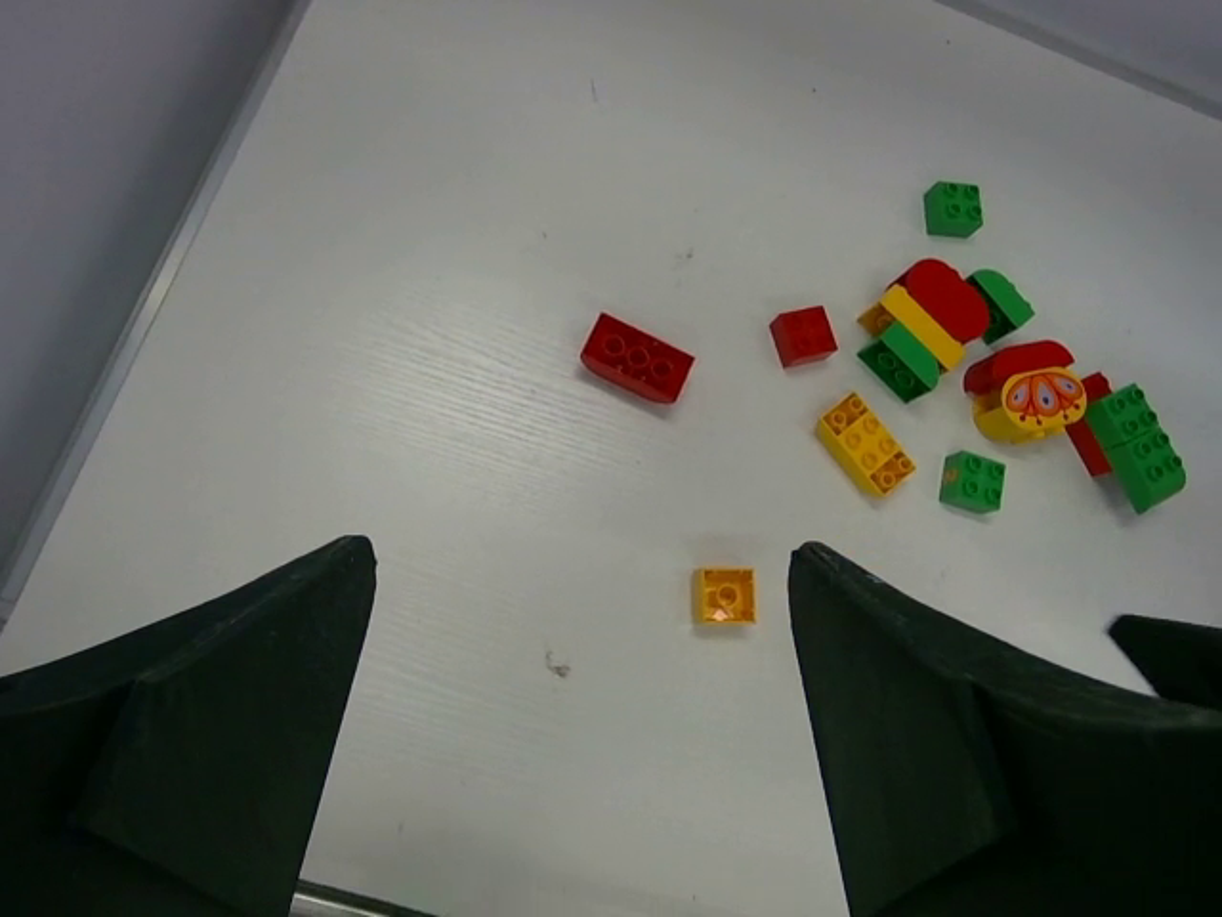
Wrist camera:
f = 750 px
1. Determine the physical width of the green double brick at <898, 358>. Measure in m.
Close to 0.047 meters.
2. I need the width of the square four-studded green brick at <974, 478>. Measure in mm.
Roughly 36 millimeters.
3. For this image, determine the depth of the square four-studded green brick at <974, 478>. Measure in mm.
About 468 millimeters.
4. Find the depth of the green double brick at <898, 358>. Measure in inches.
I'd estimate 18.3 inches.
